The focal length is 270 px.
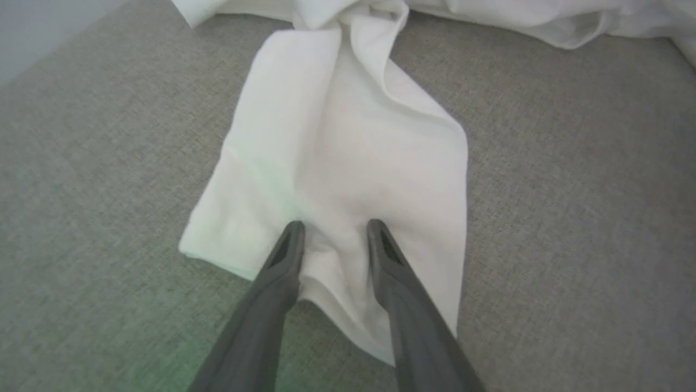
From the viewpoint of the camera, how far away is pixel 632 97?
0.457ft

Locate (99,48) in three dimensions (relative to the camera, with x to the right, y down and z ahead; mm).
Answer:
(-133, -77, 137)

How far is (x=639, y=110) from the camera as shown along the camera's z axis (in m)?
0.136

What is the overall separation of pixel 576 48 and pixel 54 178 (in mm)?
273

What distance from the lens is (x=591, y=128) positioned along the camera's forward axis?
0.131m

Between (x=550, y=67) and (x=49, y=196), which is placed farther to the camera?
(x=550, y=67)

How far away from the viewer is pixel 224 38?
5.64 inches

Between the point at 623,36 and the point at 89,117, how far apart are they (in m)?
0.300

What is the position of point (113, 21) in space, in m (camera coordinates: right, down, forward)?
(-0.133, -0.097, 0.145)

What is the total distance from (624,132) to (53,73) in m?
0.300

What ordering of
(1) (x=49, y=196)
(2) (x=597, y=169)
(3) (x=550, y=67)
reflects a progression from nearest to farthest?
(1) (x=49, y=196), (2) (x=597, y=169), (3) (x=550, y=67)

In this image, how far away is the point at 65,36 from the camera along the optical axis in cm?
14.0

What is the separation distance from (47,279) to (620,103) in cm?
27.0

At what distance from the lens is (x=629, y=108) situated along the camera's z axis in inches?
5.39

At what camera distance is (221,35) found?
14.4 cm

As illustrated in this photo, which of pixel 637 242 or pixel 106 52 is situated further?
pixel 106 52

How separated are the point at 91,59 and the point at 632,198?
0.279m

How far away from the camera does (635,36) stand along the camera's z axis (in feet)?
0.509

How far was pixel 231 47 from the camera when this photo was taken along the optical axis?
0.141 meters

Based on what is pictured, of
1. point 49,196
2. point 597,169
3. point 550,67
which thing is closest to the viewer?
point 49,196

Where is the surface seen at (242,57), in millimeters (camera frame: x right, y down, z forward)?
(-54, -70, 139)

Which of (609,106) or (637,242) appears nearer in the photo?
(637,242)

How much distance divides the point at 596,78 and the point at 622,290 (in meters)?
0.116
